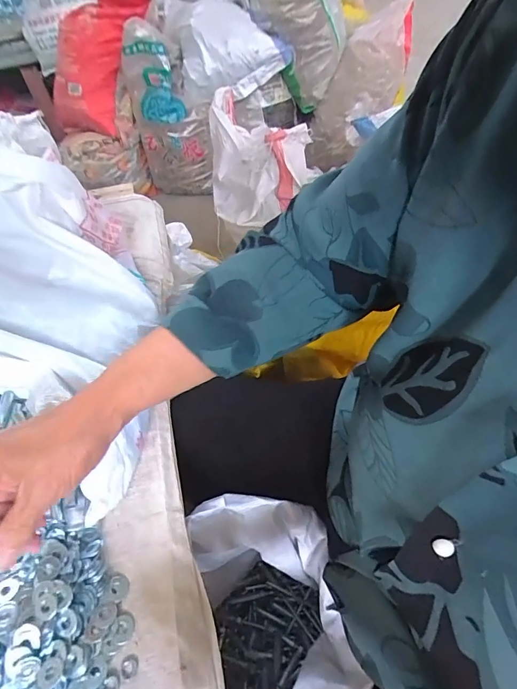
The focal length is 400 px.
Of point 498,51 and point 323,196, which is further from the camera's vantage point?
point 323,196

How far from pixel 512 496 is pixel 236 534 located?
0.307m

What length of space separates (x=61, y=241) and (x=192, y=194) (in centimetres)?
129.6

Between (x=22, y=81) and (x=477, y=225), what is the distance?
233.7 centimetres

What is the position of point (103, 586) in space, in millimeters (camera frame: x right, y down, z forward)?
(-128, 199, 332)

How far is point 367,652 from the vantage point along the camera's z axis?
0.339 m

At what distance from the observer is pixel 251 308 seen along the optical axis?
0.340m

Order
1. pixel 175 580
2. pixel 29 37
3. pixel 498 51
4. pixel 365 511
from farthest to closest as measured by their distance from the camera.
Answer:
pixel 29 37 > pixel 175 580 > pixel 365 511 > pixel 498 51

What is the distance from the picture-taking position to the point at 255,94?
1489 mm

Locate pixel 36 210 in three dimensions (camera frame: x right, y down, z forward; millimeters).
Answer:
(-243, -146, 441)

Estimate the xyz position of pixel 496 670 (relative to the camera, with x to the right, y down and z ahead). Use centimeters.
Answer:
(12.0, 16.5, 20.4)

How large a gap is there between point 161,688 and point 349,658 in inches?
7.76

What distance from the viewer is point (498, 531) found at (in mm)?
200

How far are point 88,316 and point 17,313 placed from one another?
76mm

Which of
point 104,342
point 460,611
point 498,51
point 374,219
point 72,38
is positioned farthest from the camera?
point 72,38

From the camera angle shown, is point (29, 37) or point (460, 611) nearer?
point (460, 611)

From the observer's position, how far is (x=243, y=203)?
0.915 metres

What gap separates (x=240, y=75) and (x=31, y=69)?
3.336ft

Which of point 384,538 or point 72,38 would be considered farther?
point 72,38

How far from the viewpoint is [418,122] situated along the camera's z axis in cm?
22.9

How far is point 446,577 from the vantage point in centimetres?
22.6

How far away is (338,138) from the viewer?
1.543 m

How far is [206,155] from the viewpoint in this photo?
4.982 ft
